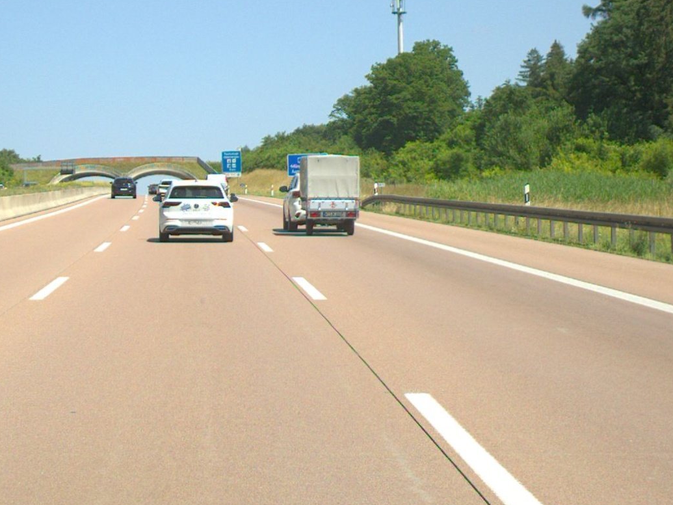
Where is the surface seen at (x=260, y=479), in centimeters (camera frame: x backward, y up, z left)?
(-1121, -113, 38)

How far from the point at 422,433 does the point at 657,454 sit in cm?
158

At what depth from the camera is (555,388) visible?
1598cm

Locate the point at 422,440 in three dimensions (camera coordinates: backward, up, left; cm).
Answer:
(-1279, -107, -49)

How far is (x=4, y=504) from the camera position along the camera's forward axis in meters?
10.3

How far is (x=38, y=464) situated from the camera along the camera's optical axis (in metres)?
11.7

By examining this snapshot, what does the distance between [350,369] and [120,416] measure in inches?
151

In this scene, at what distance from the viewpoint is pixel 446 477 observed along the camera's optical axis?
11.3m

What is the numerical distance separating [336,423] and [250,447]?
1.23m

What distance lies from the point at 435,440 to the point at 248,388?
10.3 feet

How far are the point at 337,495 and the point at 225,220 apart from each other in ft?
128

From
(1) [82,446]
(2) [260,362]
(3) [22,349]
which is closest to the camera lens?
(1) [82,446]

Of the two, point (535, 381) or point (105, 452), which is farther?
point (535, 381)

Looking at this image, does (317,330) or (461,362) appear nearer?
(461,362)

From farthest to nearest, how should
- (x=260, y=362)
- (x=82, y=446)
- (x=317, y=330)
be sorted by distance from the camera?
(x=317, y=330) → (x=260, y=362) → (x=82, y=446)

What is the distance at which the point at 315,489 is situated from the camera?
35.6 feet

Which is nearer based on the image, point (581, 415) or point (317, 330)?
point (581, 415)

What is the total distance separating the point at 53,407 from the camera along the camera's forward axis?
47.5 feet

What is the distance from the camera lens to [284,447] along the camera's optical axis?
12.6 metres

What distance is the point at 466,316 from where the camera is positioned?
2399 centimetres

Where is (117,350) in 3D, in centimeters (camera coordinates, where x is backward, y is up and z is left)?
(-1927, -84, 190)

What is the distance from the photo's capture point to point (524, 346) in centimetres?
1974

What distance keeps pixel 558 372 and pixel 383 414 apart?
3341mm
